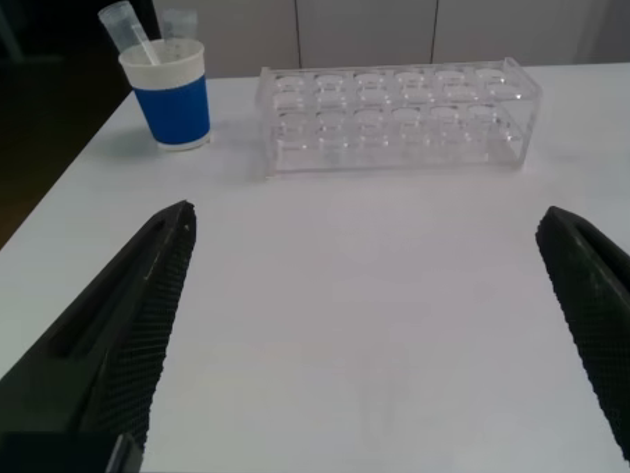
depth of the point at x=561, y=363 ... 0.255 m
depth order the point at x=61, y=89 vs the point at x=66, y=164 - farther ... The point at x=61, y=89
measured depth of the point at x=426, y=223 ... 0.355 m
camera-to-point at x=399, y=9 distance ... 1.258 m
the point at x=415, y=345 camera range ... 0.271 m
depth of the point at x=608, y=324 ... 0.086 m
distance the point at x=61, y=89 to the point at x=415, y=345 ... 2.952 m
